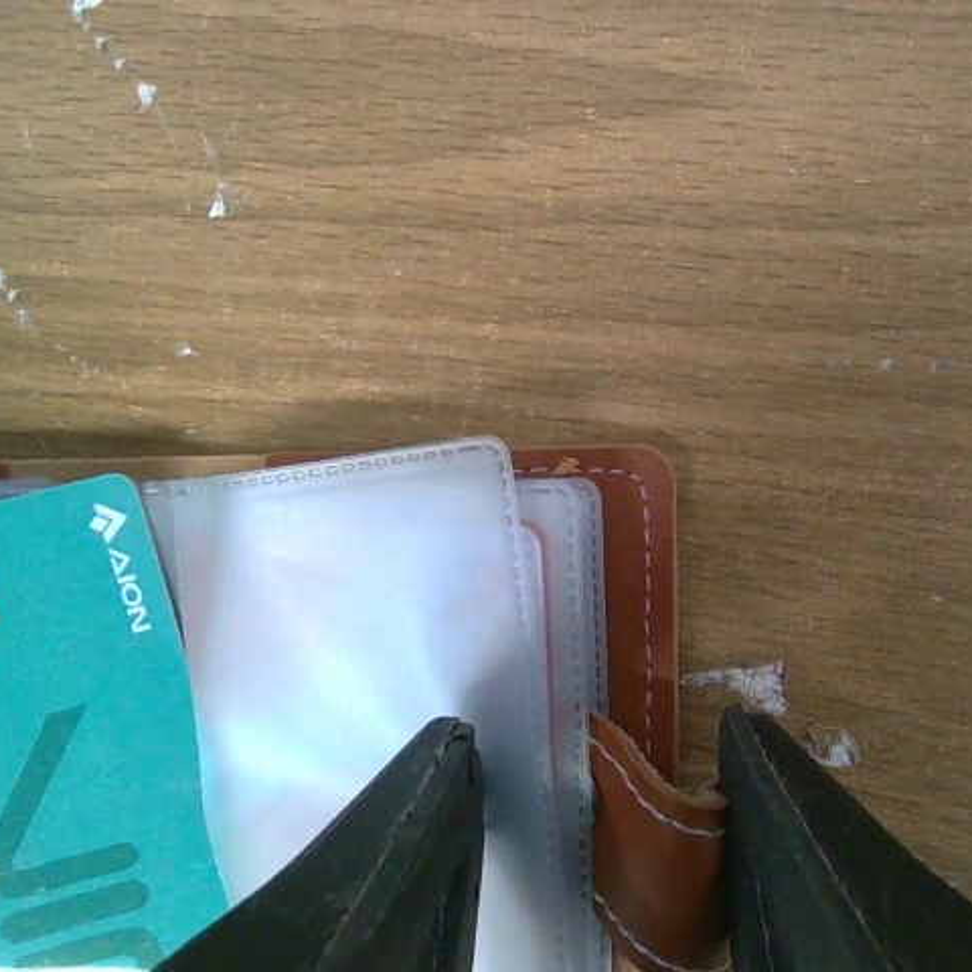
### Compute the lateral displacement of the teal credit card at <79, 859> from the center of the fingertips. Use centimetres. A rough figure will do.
Left by 7 cm.

